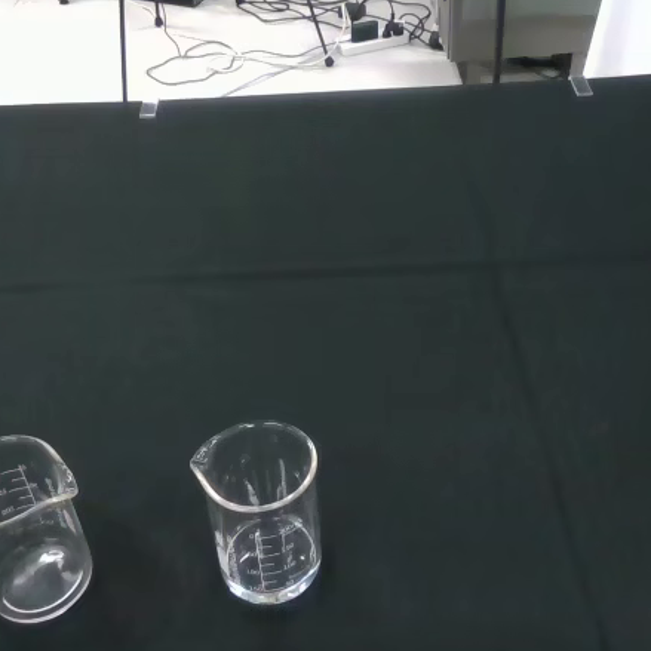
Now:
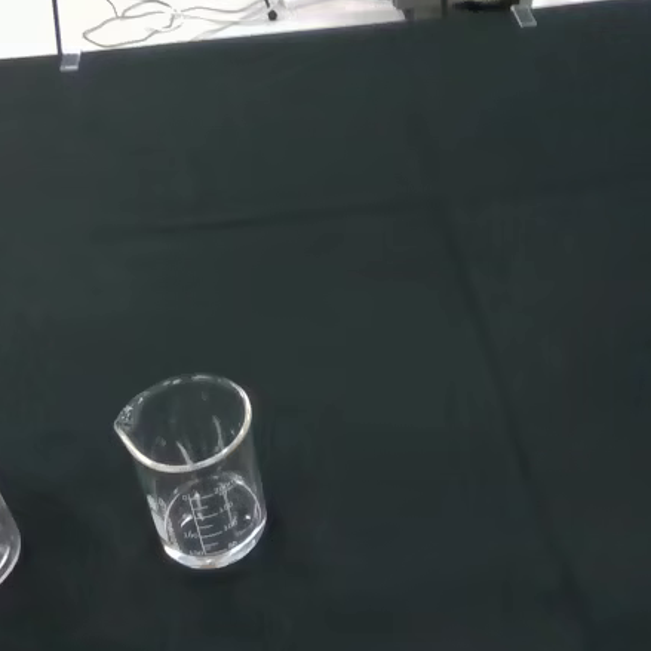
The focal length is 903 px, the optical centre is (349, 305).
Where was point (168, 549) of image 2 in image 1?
[230, 583]
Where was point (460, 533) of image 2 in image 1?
[504, 586]
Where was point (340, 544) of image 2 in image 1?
[389, 590]
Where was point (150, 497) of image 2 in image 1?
[217, 533]
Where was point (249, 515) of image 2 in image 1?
[305, 556]
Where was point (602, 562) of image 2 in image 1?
[640, 624]
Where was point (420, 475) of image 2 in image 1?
[467, 528]
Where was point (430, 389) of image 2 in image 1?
[480, 445]
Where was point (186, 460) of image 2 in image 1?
[253, 500]
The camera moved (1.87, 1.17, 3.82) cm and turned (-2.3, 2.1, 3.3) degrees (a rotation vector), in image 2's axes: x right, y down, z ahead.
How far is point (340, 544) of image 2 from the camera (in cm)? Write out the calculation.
Match in image 1: (389, 590)
Lens distortion: small
Corrected for the turn = (389, 590) rotated by (2.3, -2.1, -3.3) degrees = (371, 549)
Parallax in x = 371 - 340 = 31 px
Pixels from centre = 371 - 349 = 22 px
Depth = (focal length * move right - pixels from centre * move ahead) / parallax = (903 * 1.87 - 22 * 3.82) / 31 = (1688.61 - 84.04) / 31 = 1604.57 / 31 = 51.8 cm
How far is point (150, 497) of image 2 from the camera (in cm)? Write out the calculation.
Match in image 1: (217, 533)
Lens distortion: small
Corrected for the turn = (217, 533) rotated by (2.3, -2.1, -3.3) degrees = (197, 504)
Parallax in x = 197 - 150 = 47 px
Pixels from centre = 197 - 349 = -152 px
Depth = (focal length * move right - pixels from centre * move ahead) / parallax = (903 * 1.87 - (-152) * 3.82) / 47 = (1688.61 - (-580.64)) / 47 = 2269.25 / 47 = 48.3 cm
